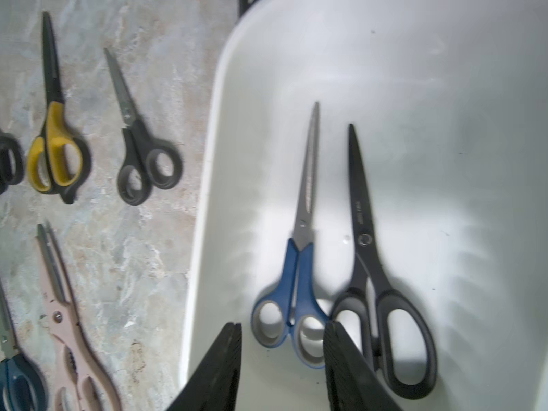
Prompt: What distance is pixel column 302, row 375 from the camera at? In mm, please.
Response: around 180 mm

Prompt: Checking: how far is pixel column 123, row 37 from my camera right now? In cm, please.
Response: around 21.3 cm

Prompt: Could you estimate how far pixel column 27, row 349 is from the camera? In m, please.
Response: around 0.259 m

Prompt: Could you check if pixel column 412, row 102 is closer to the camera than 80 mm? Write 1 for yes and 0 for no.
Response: 0

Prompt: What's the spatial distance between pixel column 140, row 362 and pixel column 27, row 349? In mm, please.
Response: around 147 mm

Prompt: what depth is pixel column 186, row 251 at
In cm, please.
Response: around 20.7 cm

